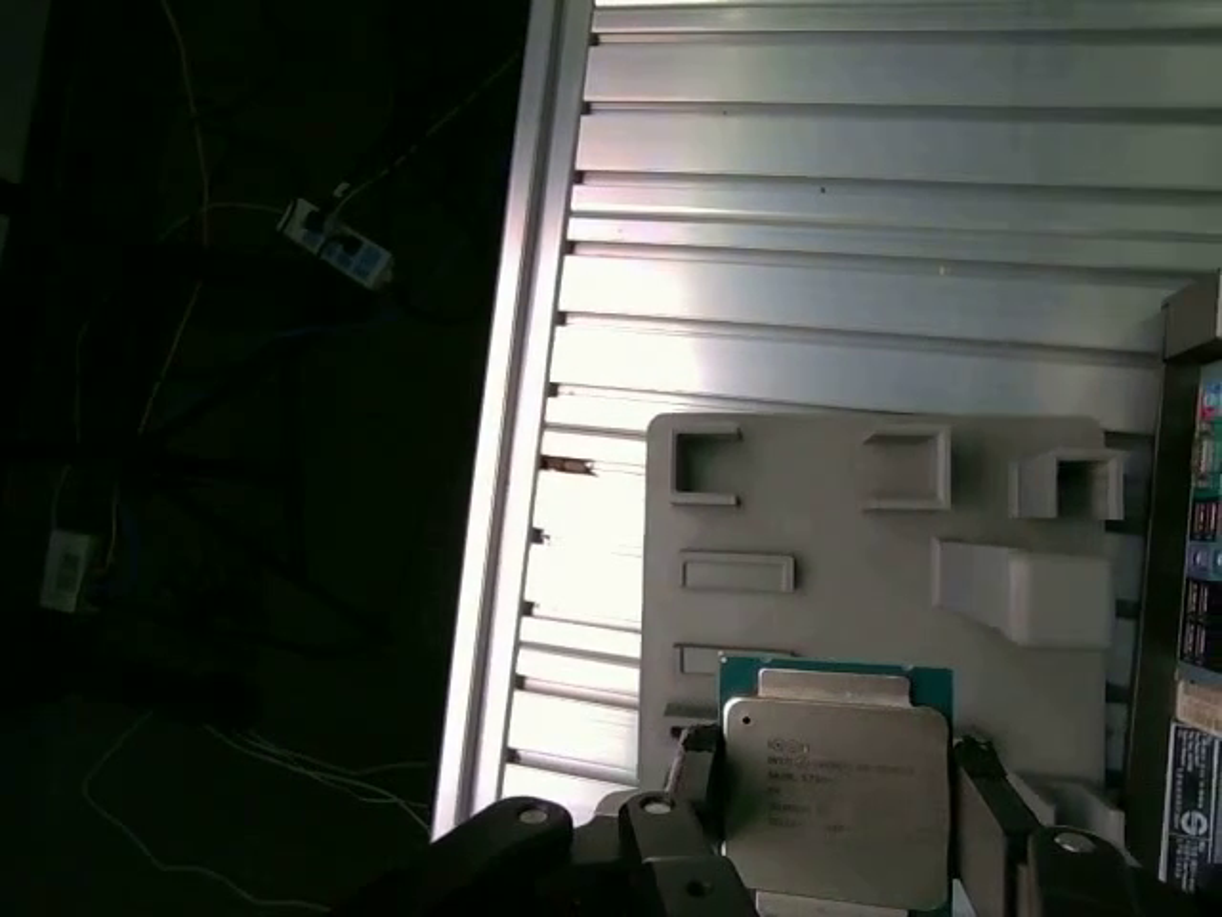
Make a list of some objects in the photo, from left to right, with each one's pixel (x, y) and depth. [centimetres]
white power strip: [69, 554], 131.8 cm
white power strip: [335, 243], 124.6 cm
gray plastic tray: [972, 547], 29.2 cm

